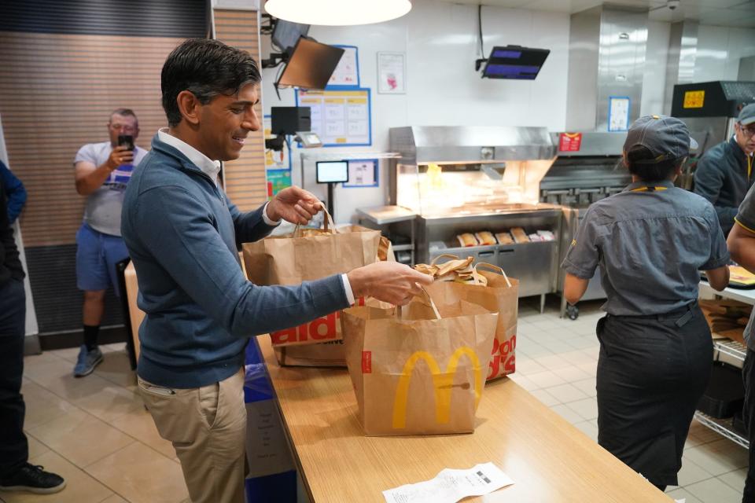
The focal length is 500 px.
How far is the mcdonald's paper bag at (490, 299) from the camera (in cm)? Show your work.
Opposite edges: (475, 265), (515, 362)
Real size ≈ 30.2 cm
Apparent size = √((515 - 475)² + (362 - 265)²) = 105 px
Distance = focal length × real size / apparent size = 500 × 30.2 / 105 = 143.8 cm
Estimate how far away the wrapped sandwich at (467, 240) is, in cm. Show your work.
Opposite edges: (457, 240), (477, 239)
Real size ≈ 17.6 cm
Apparent size = √((477 - 457)² + (240 - 239)²) = 20 px
Distance = focal length × real size / apparent size = 500 × 17.6 / 20 = 440.0 cm
